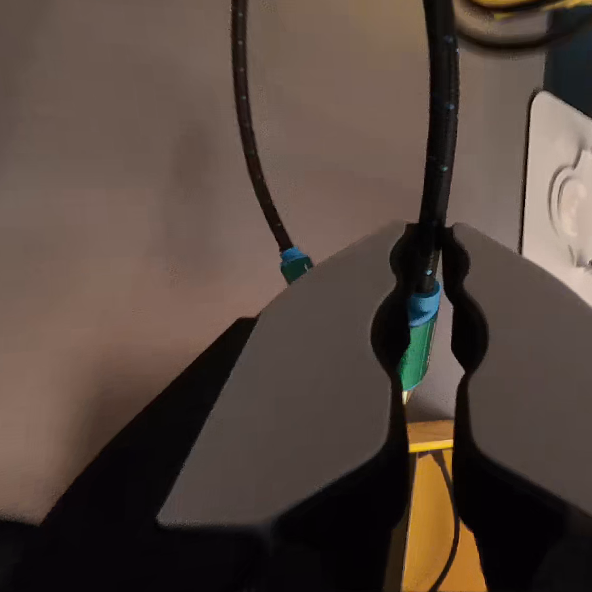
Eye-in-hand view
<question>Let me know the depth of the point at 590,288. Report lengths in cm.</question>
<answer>Its depth is about 58.6 cm.</answer>
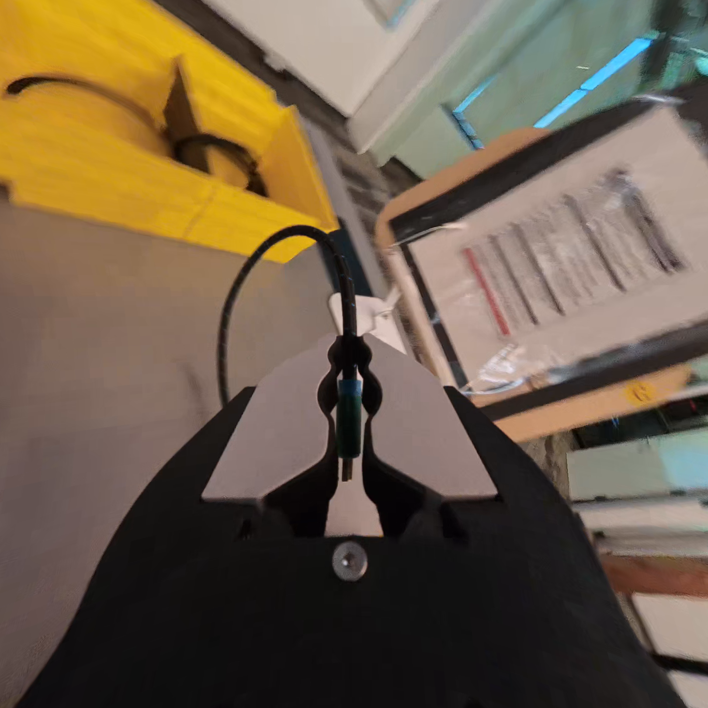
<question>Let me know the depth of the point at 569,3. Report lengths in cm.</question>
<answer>Its depth is about 291.7 cm.</answer>
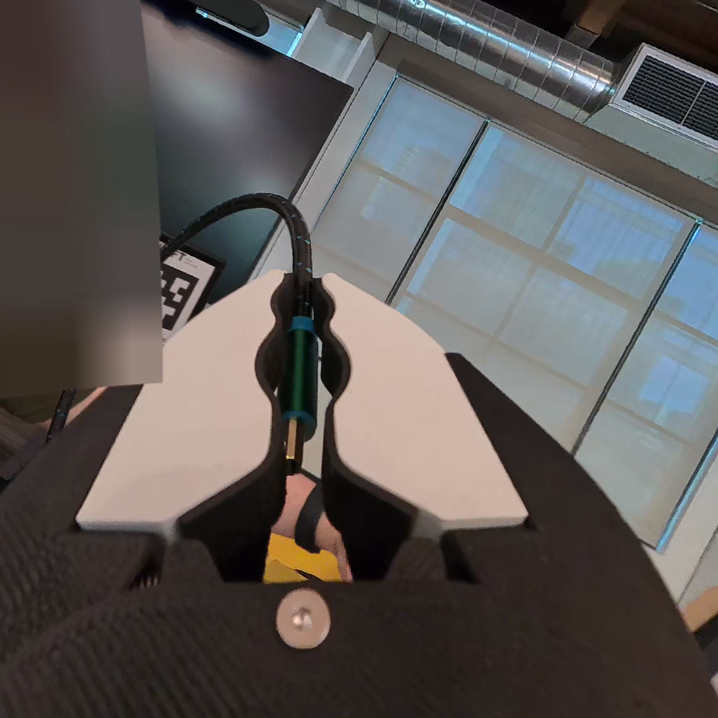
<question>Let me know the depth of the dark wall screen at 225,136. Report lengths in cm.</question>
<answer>Its depth is about 156.5 cm.</answer>
